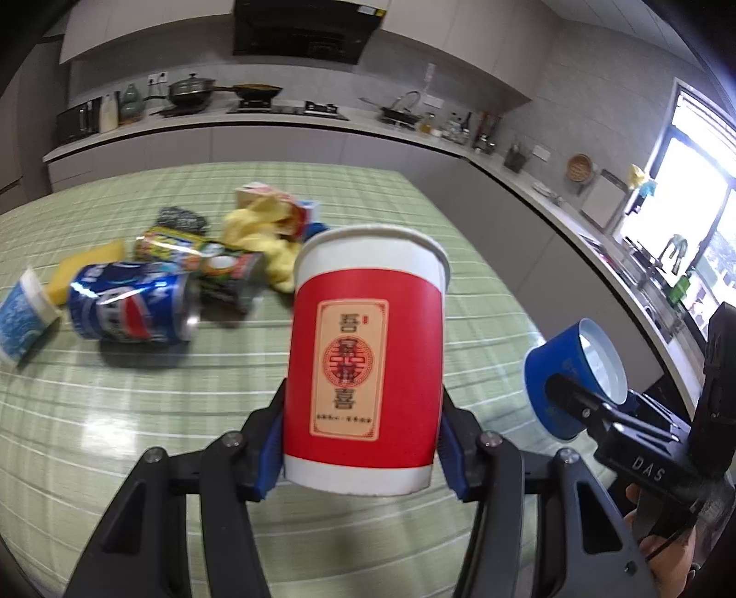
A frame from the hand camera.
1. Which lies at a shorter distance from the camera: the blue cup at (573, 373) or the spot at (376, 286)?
the spot at (376, 286)
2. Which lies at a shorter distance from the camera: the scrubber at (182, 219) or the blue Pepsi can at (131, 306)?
the blue Pepsi can
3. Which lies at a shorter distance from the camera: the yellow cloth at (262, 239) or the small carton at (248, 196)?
the yellow cloth
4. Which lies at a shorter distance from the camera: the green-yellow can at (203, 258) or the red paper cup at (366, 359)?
the red paper cup
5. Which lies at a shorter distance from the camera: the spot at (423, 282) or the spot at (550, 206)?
the spot at (423, 282)
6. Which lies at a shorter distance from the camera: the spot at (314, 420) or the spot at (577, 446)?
the spot at (314, 420)
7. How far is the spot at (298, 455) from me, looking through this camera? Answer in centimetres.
approx. 8.2cm
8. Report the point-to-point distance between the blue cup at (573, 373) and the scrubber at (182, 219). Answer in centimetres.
approx. 37.3cm
